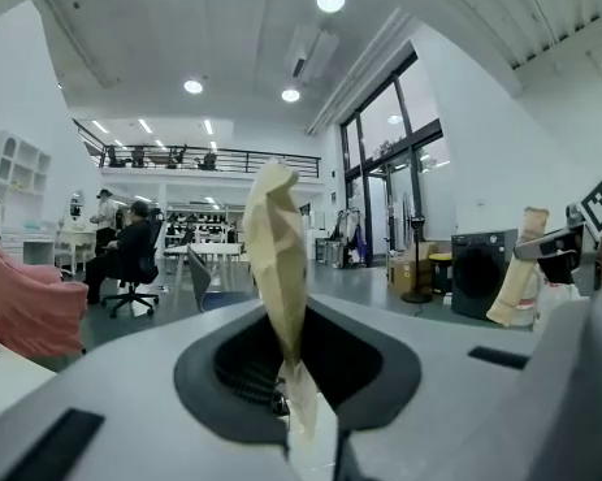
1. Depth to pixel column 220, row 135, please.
6.896 metres
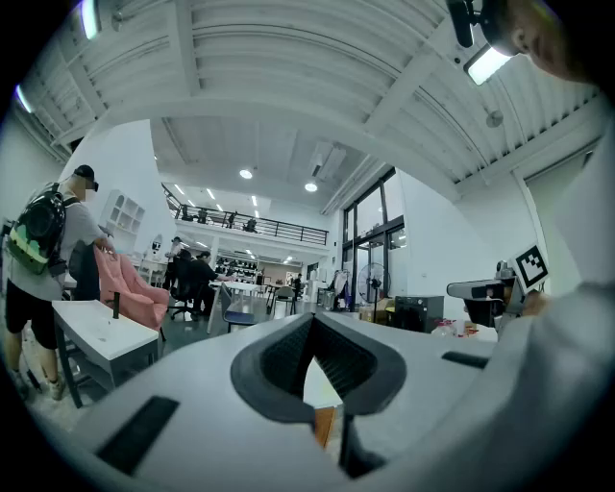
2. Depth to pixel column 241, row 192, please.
6.770 metres
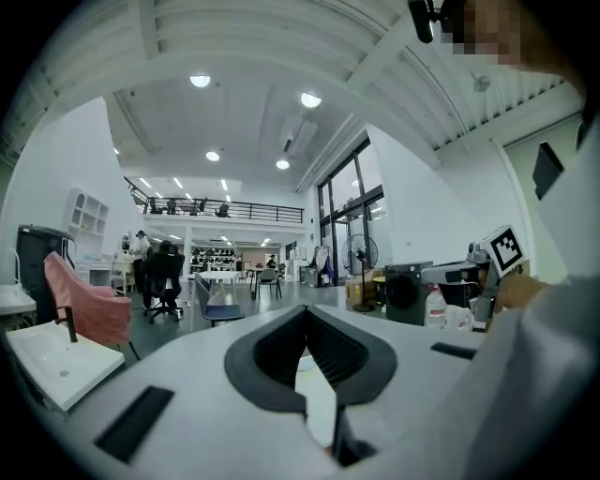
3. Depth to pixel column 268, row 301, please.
2.987 metres
